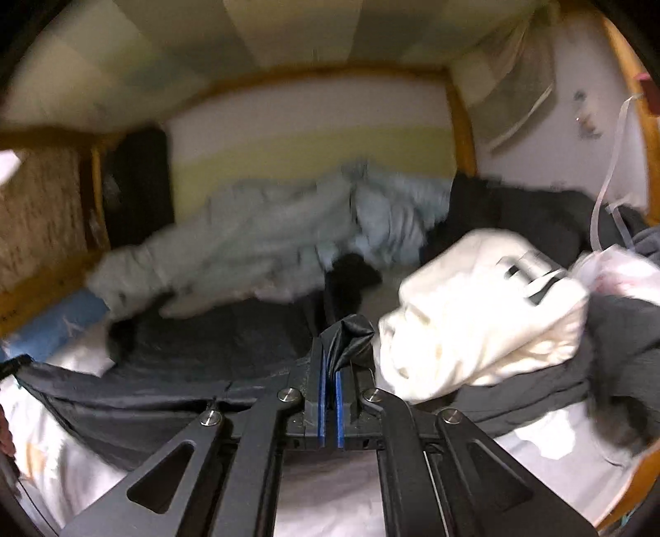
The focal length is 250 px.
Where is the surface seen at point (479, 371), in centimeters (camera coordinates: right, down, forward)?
(16.8, 10.4, 23.4)

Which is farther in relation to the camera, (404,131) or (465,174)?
(404,131)

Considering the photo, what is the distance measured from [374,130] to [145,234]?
124.8 centimetres

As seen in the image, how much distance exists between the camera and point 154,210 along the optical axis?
1018mm

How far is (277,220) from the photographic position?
0.78 metres

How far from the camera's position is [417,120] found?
1014mm

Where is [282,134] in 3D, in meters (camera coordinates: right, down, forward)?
(-0.211, -0.649, 1.007)

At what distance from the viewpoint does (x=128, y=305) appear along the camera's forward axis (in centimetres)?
78.1

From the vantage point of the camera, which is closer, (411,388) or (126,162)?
(411,388)

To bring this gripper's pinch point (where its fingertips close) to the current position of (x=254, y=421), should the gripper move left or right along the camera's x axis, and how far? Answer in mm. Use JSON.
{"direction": "left", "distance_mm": 23}

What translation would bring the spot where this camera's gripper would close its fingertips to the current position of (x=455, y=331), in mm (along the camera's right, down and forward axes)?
(145, 25, 135)

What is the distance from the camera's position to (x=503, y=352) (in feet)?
0.73

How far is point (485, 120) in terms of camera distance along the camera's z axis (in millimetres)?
753

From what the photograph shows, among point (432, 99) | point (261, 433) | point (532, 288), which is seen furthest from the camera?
point (432, 99)

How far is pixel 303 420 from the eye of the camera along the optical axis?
7.0 cm

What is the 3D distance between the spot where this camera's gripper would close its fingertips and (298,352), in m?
0.34

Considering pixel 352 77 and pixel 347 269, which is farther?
pixel 352 77

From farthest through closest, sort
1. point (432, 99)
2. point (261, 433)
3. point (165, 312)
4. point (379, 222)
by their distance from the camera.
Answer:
point (432, 99) > point (379, 222) > point (165, 312) > point (261, 433)

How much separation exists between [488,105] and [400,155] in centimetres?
50.0

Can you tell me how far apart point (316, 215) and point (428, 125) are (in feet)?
2.64

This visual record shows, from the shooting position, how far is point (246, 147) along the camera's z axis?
1011mm

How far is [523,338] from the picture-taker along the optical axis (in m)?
0.21

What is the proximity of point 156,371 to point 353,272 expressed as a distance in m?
0.55

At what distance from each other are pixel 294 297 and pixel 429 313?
47.0 cm

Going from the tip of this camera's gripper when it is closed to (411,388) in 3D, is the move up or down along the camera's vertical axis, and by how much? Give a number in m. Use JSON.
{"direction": "down", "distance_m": 0.088}

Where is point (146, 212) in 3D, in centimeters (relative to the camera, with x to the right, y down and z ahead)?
(-92.5, -33.3, 101.0)

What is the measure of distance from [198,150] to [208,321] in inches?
34.96
